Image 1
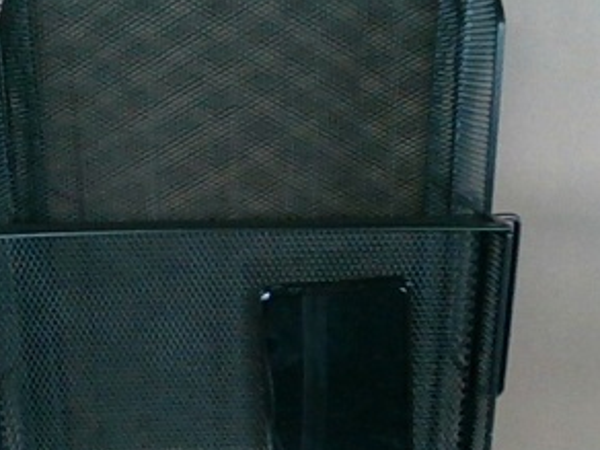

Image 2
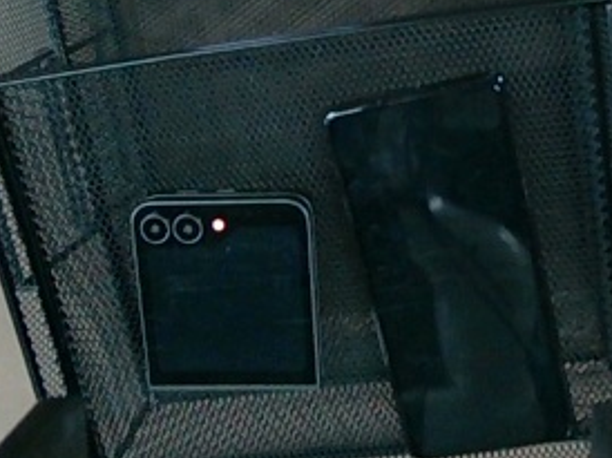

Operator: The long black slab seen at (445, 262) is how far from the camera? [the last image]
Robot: 34.1 centimeters
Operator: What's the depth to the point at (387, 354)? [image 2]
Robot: 36.1 centimeters
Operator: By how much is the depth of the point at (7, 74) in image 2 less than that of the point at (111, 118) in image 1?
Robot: 14.1 centimeters
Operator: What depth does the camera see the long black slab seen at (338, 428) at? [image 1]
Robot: 38.4 centimeters
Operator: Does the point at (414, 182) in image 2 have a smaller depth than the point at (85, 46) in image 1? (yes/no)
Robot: yes
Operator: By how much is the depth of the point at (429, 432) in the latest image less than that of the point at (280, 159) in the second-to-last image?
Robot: 12.3 centimeters
